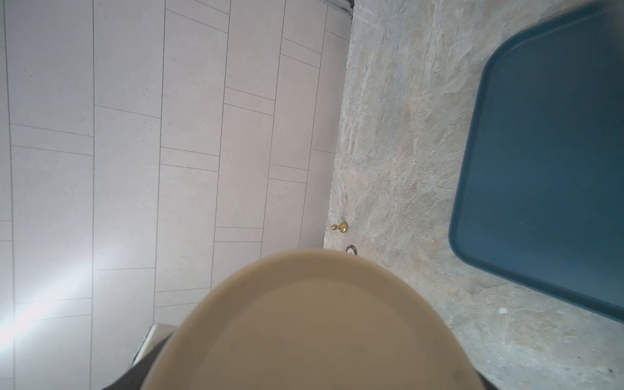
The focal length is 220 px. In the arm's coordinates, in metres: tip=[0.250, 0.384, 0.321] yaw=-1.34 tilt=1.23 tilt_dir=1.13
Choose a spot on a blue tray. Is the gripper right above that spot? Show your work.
Blue tray: at (538, 220)
Going straight down, the gripper lands at: (579, 286)
Gap right in the image ≈ -0.020 m
Gap up in the image ≈ 0.062 m
Image right, in the arm's axes = (cos(yaw), sin(yaw)) = (cos(-1.34), sin(-1.34)) = (0.229, -0.973)
Image up, in the arm's axes = (-sin(yaw), cos(yaw)) = (0.973, 0.229)
Move = gap right × image right + gap up × image up = -0.020 × (0.229, -0.973) + 0.062 × (0.973, 0.229) = (0.056, 0.034) m
Target = tip + move = (0.250, 0.384) + (0.056, 0.034) = (0.306, 0.418) m
Length of the move = √(0.056² + 0.034²) = 0.066 m
Lined up (within 0.02 m)? 0.066 ≥ 0.02, so no
